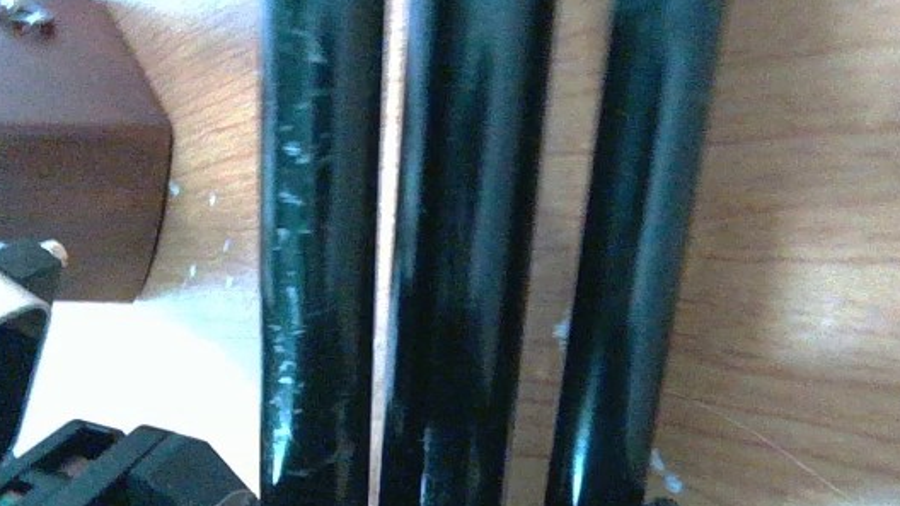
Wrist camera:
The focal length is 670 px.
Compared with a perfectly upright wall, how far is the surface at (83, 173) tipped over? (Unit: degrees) 7°
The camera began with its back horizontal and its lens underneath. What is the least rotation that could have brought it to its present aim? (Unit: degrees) 48°
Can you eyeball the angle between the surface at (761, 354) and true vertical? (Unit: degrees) 90°
